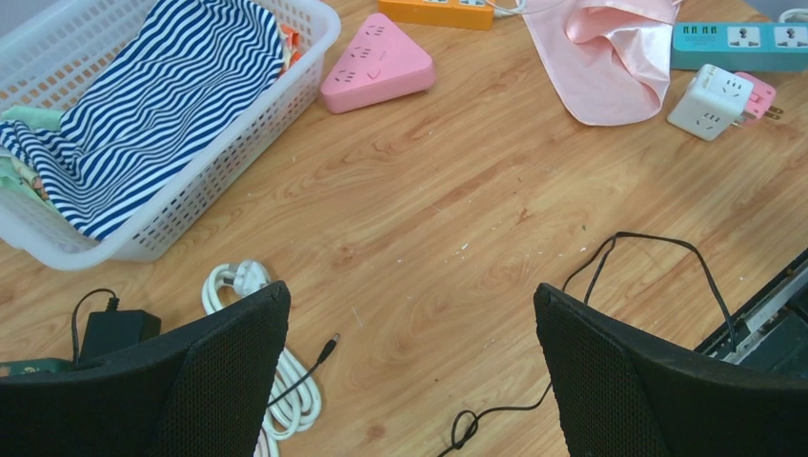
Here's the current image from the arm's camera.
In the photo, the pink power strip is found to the left of the gripper.
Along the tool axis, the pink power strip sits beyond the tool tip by 370 millimeters.
